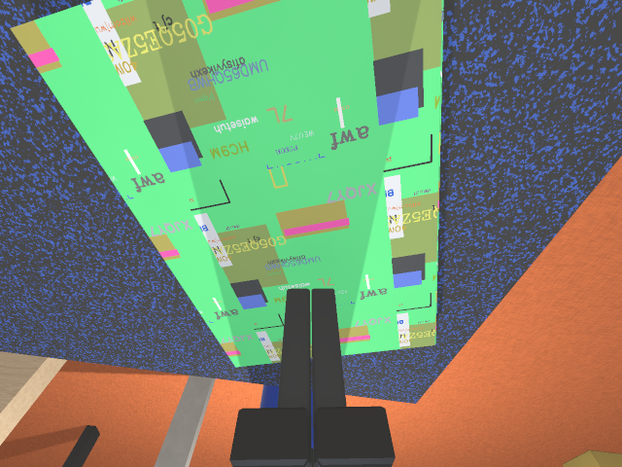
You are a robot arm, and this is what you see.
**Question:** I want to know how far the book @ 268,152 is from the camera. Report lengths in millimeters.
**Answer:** 131

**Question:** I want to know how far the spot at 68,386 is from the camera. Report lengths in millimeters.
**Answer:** 1588

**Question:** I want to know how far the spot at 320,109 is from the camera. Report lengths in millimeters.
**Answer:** 121

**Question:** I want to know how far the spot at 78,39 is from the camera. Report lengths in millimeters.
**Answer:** 109

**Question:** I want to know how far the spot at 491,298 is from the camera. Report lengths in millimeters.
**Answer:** 199

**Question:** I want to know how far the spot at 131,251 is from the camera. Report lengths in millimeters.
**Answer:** 183

